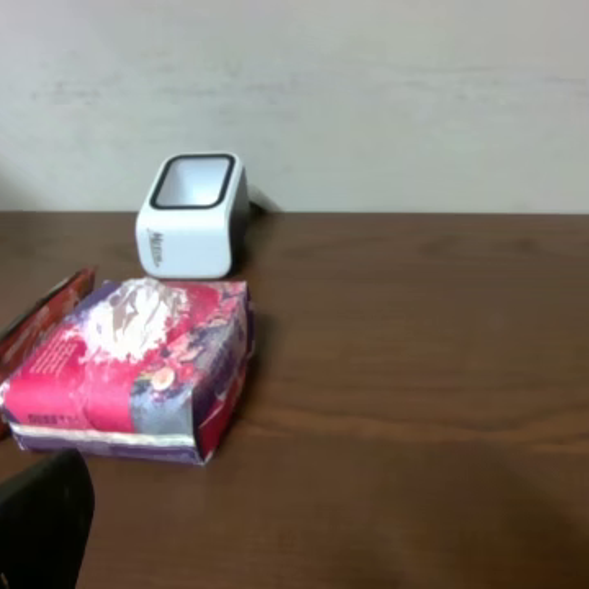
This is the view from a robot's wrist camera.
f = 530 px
how much further forward from the gripper tips to the red snack bar near column 7, row 350
A rough figure will do. Write numbers in words.
twenty-four centimetres
How far must I translate sideways so my jaws align with the red snack bar near column 7, row 350? A rough figure will do. Write numbers in words.
twenty-three centimetres left
